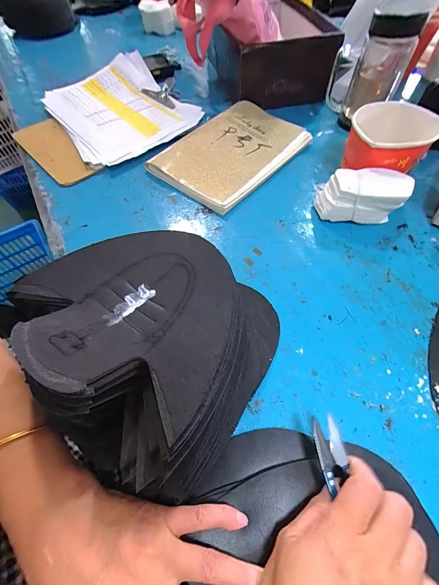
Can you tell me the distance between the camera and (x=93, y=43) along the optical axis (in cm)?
89.5

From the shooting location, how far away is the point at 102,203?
1.403 feet

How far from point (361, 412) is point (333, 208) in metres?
0.260

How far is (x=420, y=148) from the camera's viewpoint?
0.354m

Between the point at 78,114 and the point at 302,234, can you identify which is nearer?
the point at 302,234

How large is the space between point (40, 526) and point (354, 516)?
0.674ft

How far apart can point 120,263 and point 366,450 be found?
0.935 ft

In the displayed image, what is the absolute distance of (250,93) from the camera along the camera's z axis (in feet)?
1.722

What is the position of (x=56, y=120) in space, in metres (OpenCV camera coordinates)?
(-0.335, -0.353, 0.549)

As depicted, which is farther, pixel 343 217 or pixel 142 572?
pixel 343 217

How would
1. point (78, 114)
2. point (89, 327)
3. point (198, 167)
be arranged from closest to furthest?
point (89, 327)
point (198, 167)
point (78, 114)

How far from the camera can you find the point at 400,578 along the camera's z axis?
162 mm

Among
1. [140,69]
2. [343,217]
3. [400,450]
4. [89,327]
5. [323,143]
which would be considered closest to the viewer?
[89,327]

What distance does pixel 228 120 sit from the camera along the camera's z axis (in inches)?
19.73

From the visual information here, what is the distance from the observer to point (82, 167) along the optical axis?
472 millimetres

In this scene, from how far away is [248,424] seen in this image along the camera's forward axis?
0.254 m

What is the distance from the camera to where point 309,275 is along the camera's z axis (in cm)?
34.4

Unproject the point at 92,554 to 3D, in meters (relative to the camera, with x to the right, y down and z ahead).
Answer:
(-0.081, 0.168, 0.171)

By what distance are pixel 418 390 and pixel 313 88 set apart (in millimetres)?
610

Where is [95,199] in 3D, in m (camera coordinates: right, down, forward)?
(-0.201, -0.150, 0.432)

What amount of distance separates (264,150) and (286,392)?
1.317 feet

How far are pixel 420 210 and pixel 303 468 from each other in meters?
0.394

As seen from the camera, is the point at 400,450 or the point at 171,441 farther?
the point at 400,450
